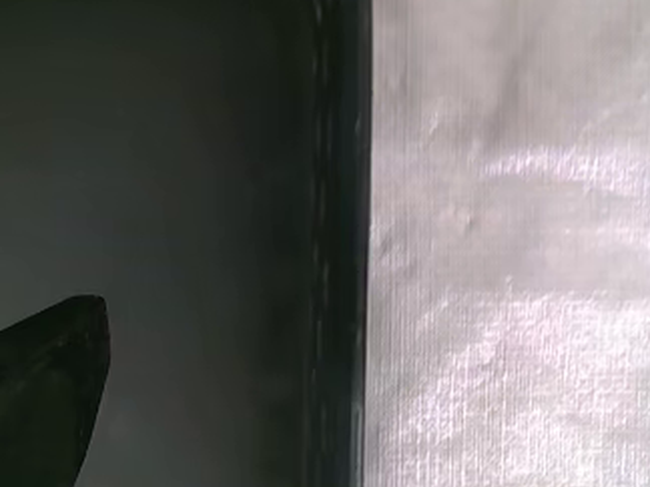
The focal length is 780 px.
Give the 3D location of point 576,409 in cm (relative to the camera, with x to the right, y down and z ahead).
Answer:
(5.6, 3.7, 17.6)

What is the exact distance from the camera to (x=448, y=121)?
16.6 cm

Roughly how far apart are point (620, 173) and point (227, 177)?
85 mm

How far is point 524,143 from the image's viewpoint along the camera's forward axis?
0.167 metres

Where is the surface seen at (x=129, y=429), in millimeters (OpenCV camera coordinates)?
(-43, 41, 174)

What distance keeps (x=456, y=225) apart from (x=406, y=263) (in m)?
0.014

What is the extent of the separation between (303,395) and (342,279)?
0.063 meters

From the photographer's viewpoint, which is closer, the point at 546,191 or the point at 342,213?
the point at 342,213

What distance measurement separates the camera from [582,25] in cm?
16.3

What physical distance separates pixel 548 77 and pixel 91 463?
13.1 centimetres

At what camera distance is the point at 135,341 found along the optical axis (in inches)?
6.74

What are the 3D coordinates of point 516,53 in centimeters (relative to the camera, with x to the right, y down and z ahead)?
(4.1, -4.1, 16.4)

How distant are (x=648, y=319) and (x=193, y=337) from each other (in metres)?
0.100

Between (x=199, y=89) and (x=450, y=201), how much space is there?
59 millimetres

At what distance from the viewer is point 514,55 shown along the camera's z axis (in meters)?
0.164

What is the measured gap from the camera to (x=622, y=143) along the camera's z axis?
0.548ft

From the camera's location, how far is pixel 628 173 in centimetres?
16.8

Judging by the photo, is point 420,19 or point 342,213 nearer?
point 342,213

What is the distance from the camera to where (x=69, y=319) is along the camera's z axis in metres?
0.097

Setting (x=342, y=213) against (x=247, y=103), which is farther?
(x=247, y=103)

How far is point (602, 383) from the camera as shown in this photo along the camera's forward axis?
0.175 m
